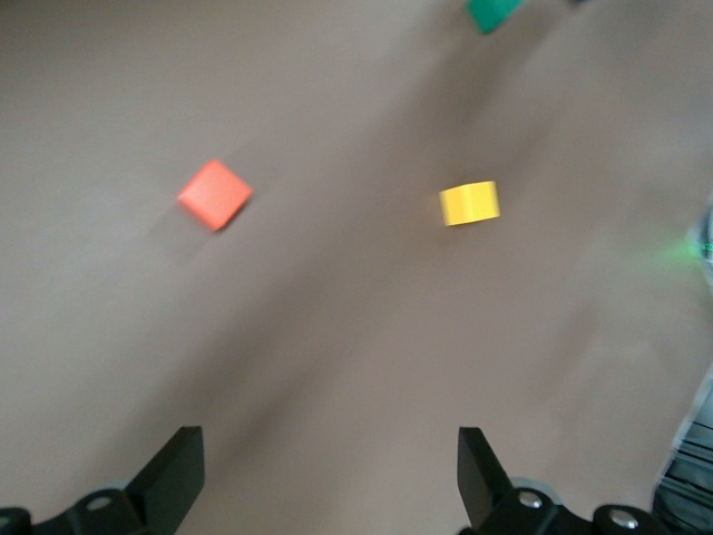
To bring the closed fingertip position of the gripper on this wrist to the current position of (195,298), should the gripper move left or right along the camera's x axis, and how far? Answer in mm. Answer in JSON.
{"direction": "left", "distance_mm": 167}

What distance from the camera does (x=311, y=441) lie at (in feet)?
1.696

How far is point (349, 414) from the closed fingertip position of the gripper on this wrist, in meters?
0.391

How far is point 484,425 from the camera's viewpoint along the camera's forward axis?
631 mm

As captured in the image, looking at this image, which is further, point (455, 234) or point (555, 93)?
point (555, 93)

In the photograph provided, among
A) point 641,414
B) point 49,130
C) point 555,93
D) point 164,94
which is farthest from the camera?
point 641,414

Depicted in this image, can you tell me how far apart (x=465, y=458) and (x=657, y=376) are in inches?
34.36

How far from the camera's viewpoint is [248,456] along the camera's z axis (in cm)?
48.5

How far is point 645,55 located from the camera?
2.643 ft

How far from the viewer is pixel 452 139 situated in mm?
611

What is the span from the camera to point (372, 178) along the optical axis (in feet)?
1.823

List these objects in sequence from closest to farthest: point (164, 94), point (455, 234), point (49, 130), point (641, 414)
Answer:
point (49, 130) < point (164, 94) < point (455, 234) < point (641, 414)

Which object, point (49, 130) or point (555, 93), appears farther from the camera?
point (555, 93)

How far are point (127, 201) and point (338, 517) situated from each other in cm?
44.0

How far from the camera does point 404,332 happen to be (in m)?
0.574

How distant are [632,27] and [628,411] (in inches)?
27.74

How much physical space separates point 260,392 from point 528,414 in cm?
42.5

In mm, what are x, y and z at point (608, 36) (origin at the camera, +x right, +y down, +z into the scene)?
(442, -419, 760)

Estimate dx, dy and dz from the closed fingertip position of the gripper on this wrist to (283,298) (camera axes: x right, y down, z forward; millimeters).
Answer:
(-79, -32, 341)

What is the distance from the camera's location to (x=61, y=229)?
412 millimetres

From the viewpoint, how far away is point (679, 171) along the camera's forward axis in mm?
849

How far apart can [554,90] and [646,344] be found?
49.5cm

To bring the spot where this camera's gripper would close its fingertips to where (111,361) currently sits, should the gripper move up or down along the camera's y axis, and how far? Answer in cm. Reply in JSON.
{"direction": "down", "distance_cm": 2.7}

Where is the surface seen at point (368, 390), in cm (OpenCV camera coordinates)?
(1.0, 15.0, 55.0)

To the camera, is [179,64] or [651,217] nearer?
[179,64]

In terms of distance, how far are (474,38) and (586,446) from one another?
2.241 feet

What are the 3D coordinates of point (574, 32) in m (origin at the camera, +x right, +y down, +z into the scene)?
(0.362, -0.405, 0.722)
